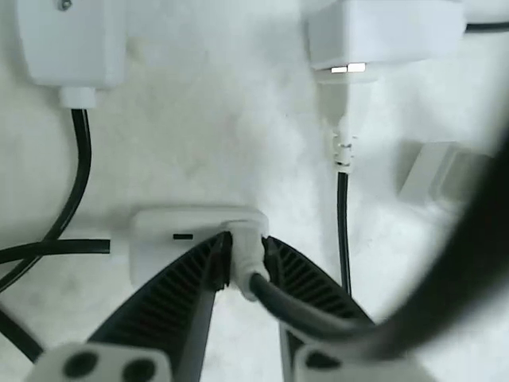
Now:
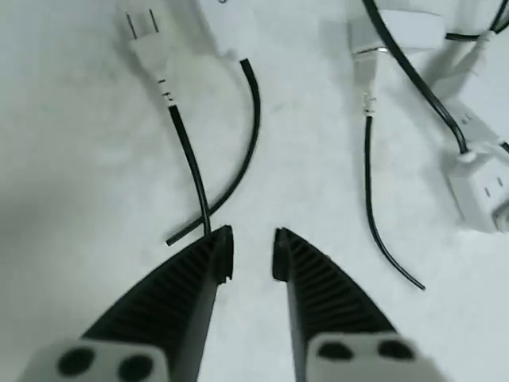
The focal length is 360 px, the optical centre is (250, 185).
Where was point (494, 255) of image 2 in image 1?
out of view
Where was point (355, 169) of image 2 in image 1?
[326, 253]
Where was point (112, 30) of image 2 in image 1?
out of view
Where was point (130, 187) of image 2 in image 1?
out of view
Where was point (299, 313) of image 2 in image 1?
on the gripper
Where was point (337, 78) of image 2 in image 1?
[289, 111]
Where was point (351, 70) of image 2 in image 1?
[312, 96]
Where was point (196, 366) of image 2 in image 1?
on the gripper
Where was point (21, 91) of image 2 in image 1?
out of view
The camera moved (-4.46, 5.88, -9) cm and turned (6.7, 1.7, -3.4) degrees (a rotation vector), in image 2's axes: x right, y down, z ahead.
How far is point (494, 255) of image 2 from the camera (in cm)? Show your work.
In image 1: out of view, so can't triangulate
Estimated depth ~ 26.0 cm
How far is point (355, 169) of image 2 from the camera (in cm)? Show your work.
In image 1: (326, 253)
Lens distortion: small
Corrected for the turn = (326, 253) rotated by (-6.7, -1.7, 3.4) degrees = (312, 301)
Shift in y = 301 - 169 = 132 px
Pixels from centre = 301 - 185 = 116 px
Depth = (focal length * move down - pixels from centre * move ahead) / shift = (360 * 5.88 - 116 * (-9)) / 132 = (2116.8 - (-1044)) / 132 = 3160.8 / 132 = 23.9 cm
